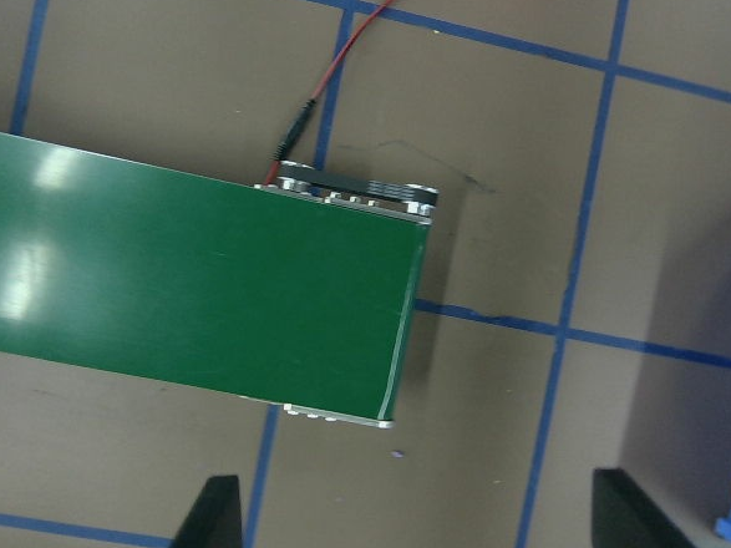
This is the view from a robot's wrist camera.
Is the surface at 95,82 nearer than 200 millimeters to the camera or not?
nope
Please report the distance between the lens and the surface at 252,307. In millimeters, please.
416 millimeters
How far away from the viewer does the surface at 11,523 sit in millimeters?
478 millimeters
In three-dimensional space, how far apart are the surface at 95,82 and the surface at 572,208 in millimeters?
416 millimeters
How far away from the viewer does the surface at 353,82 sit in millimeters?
486 millimeters
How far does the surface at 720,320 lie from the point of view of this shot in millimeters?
525 millimeters
